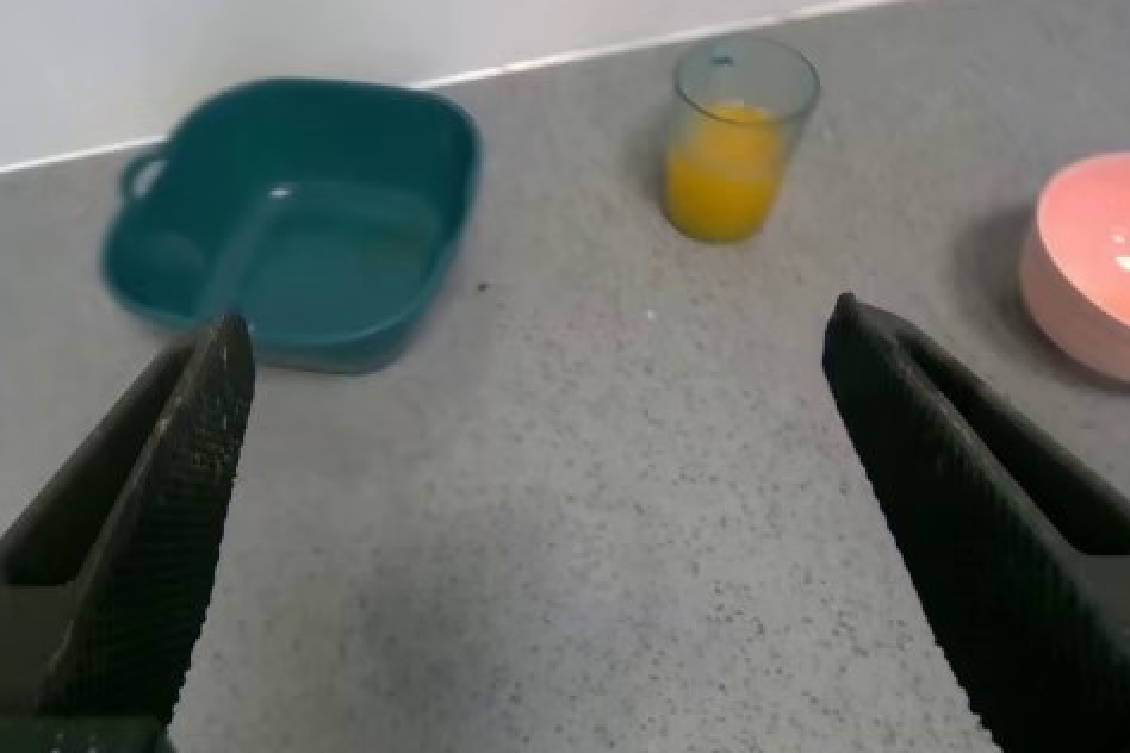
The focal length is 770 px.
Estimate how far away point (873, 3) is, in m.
0.65
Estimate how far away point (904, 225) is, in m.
0.52
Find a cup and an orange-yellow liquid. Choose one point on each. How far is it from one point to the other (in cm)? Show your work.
Cup: pixel (747, 79), depth ≈ 48.9 cm
Orange-yellow liquid: pixel (725, 158), depth ≈ 46.1 cm
Difference in the image plane ≈ 6.2 cm
Depth difference = 48.9 − 46.1 = 2.8 cm
Straight-line distance = √(difference in the image plane² + depth difference²) = √(6.2² + 2.8²) = 6.8 cm
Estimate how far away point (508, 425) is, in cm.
46.0
